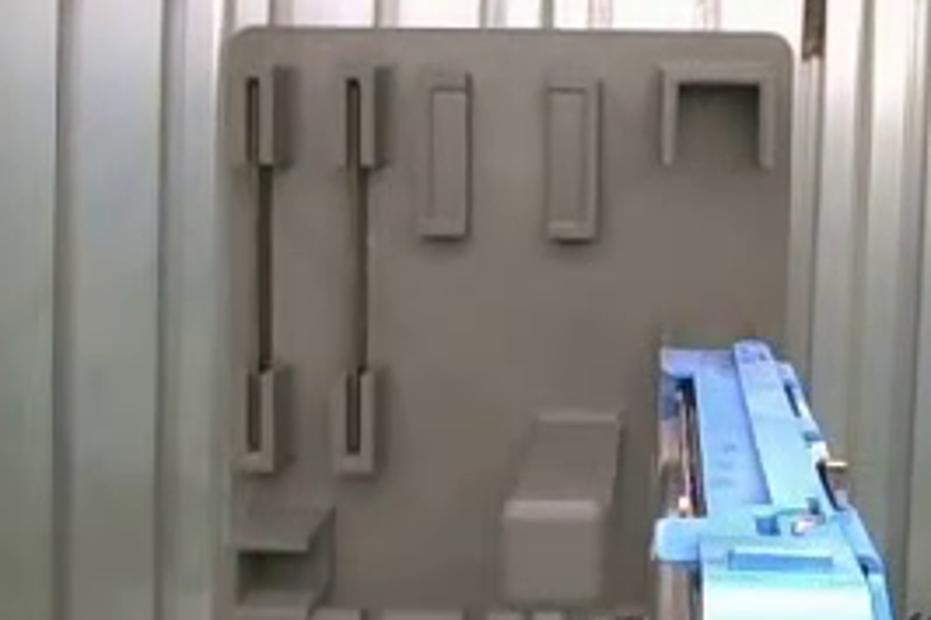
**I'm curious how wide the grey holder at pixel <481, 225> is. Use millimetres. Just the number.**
200

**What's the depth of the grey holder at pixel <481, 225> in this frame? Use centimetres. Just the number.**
51

